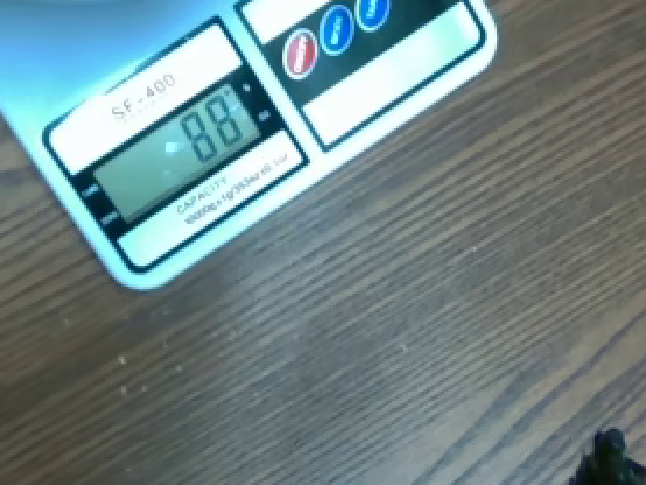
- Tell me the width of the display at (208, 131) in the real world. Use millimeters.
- Approximately 19 millimeters
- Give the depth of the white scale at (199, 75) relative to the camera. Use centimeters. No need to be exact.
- Approximately 24 centimeters
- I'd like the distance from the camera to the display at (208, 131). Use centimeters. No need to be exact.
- Approximately 25 centimeters
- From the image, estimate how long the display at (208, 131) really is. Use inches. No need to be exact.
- Approximately 2 inches
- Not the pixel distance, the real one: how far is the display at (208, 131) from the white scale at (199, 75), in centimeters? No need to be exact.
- Approximately 2 centimeters
